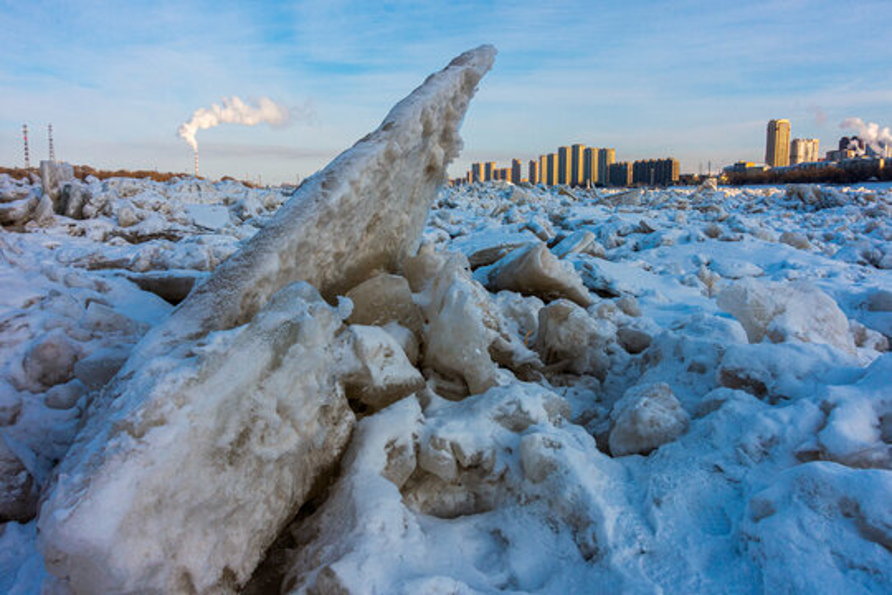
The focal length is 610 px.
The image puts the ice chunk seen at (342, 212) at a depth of 1.83 metres.
